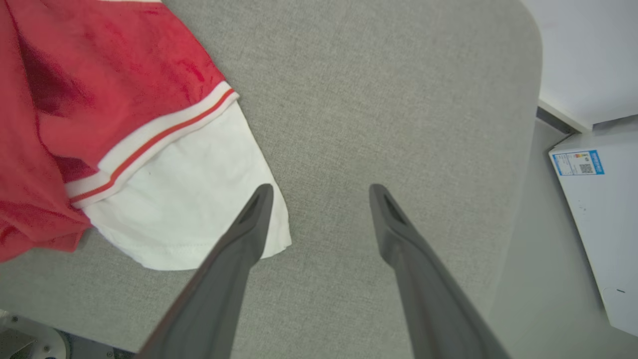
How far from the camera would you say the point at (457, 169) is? About 245 millimeters.
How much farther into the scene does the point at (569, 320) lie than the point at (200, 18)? About 517 millimeters further away.
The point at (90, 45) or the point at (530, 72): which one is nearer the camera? It looks like the point at (90, 45) is nearer.
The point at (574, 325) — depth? Close to 712 millimeters.
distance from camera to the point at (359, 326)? Estimated at 218 millimeters.
